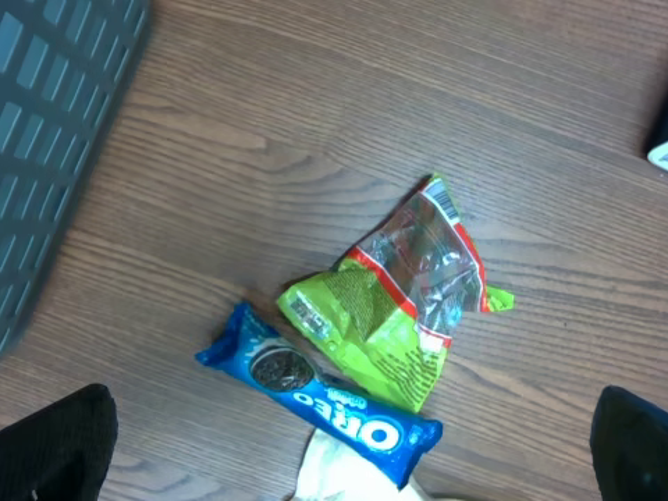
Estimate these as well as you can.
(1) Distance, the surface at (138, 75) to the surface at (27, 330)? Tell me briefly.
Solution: About 8.9 inches apart.
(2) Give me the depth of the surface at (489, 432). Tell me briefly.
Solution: That's 15.1 inches.
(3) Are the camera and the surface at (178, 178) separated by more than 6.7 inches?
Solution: Yes.
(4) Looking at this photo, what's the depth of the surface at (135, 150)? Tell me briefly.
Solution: Approximately 14.8 inches.
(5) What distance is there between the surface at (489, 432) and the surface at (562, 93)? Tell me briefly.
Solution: ~11.8 inches
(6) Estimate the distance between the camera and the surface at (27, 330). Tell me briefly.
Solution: I'd say 14.6 inches.
